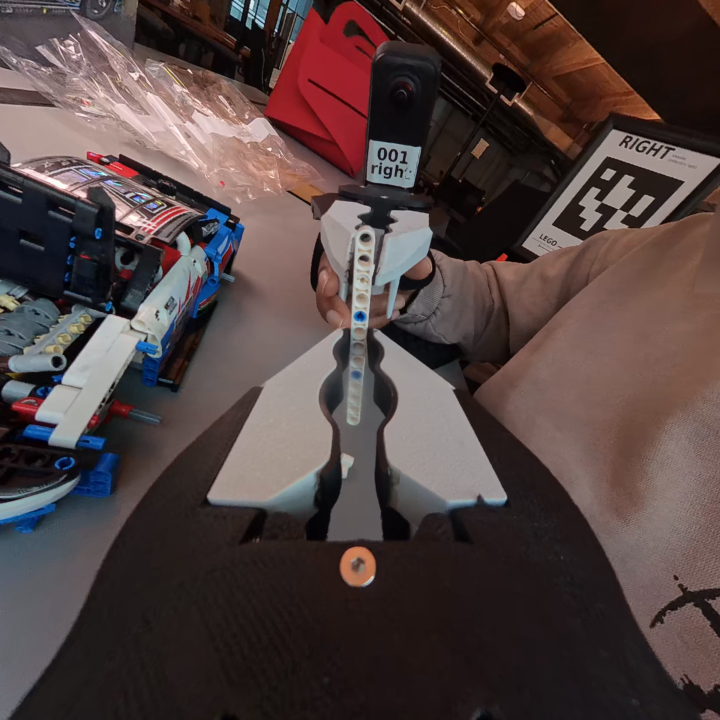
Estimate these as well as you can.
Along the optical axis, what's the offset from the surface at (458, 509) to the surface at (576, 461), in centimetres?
15.8cm
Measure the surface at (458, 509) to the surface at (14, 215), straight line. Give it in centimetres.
18.9cm
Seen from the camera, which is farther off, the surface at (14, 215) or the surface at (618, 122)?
the surface at (618, 122)
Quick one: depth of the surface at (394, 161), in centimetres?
23.3cm
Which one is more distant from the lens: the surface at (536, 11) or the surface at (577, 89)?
the surface at (577, 89)
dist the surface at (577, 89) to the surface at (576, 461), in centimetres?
671.1cm
